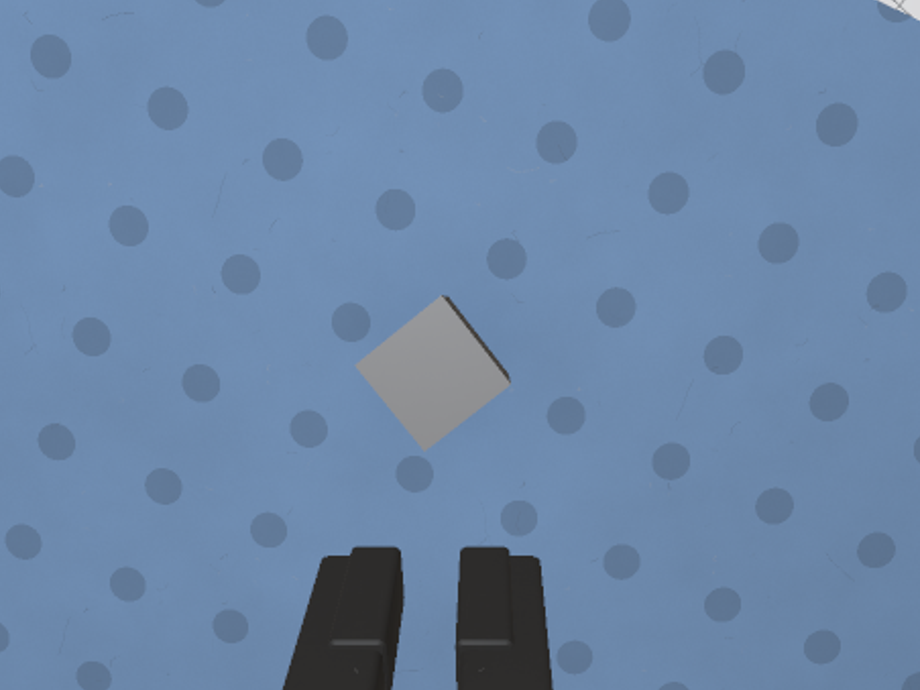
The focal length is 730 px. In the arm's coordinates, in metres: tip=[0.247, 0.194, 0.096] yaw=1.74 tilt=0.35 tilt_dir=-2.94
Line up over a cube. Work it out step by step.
Cube: at (434, 373)
Spot straight below the gripper: (457, 461)
Offset right in the picture ≈ -0.004 m
Offset up in the picture ≈ 0.030 m
Picture right, in the arm's axes = (cos(yaw), sin(yaw)) = (cos(1.74), sin(1.74)) = (-0.168, 0.986)
Picture up, in the arm's axes = (-sin(yaw), cos(yaw)) = (-0.986, -0.168)
Move = offset right × picture right + offset up × picture up = -0.004 × (-0.168, 0.986) + 0.030 × (-0.986, -0.168) = (-0.029, -0.009) m
New position = tip + move = (0.247, 0.194) + (-0.029, -0.009) = (0.218, 0.185) m
Distance to move = √((-0.029)² + (-0.009)²) = 0.030 m
Lined up before the move (within 0.02 m)? 0.030 ≥ 0.02, so no
